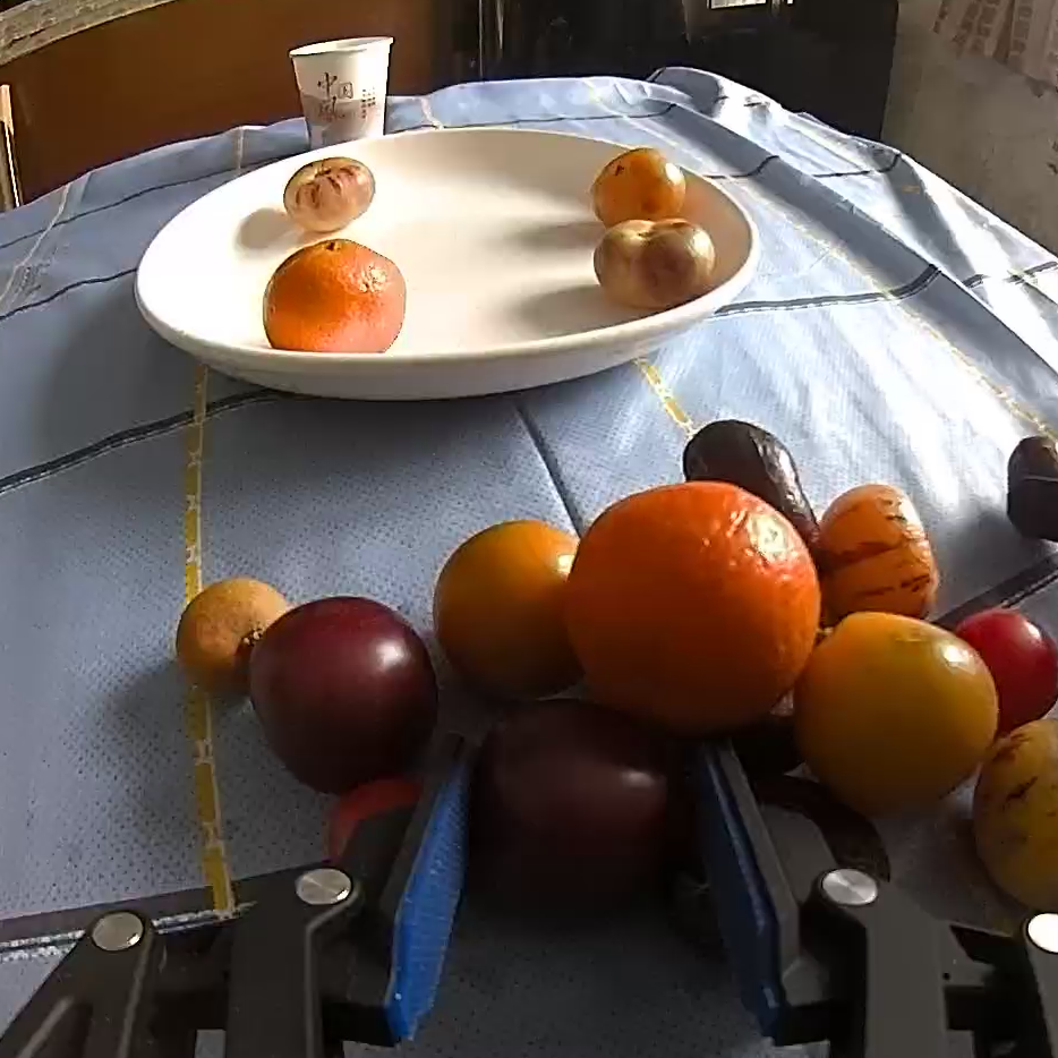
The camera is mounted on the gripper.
Input: From the camera's view, which side of the plum should you push, right or left, to slide it away from the dark purple fruit at (576, 798)? Format: JSON
Output: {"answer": "right"}
Input: If I tell you to grab whichever is farther right in the image, which do you take, the plum or the dark purple fruit at (576, 798)? Format: JSON
Output: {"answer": "the dark purple fruit"}
